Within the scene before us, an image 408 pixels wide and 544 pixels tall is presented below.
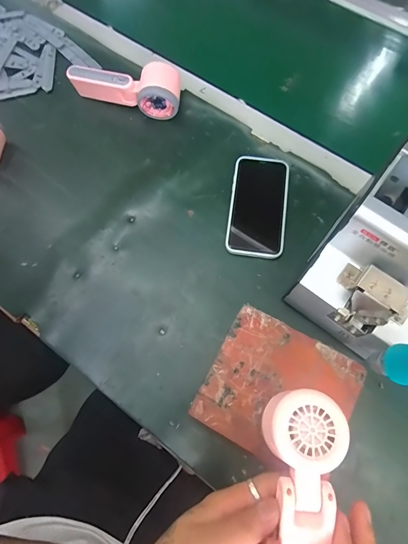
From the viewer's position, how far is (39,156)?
0.472 m

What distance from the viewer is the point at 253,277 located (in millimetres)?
418

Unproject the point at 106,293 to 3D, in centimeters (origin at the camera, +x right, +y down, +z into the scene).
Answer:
(-12.4, 2.7, 41.2)

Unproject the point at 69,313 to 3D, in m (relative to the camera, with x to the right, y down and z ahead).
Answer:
(-0.166, 0.052, 0.400)

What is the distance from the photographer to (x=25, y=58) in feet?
1.724

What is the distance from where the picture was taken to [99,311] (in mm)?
404

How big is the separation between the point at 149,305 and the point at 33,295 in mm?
146

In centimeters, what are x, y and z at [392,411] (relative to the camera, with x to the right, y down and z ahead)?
(21.0, 15.6, 36.3)

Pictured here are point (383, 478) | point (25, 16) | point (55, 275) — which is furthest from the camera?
point (25, 16)

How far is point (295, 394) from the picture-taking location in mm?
255

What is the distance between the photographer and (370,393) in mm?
372

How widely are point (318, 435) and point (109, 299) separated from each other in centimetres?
27.8

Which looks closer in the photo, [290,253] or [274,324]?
[274,324]

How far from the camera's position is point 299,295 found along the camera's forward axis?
0.380 metres

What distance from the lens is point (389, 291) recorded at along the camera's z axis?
0.302 metres

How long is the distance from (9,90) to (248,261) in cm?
46.0

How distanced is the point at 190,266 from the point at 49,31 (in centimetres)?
47.5

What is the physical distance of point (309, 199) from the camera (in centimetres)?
44.2

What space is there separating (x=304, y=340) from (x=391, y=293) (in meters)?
0.098

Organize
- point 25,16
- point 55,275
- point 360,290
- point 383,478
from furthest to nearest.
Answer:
1. point 25,16
2. point 55,275
3. point 383,478
4. point 360,290

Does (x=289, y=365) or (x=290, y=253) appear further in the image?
(x=290, y=253)

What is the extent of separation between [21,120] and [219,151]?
0.302 metres
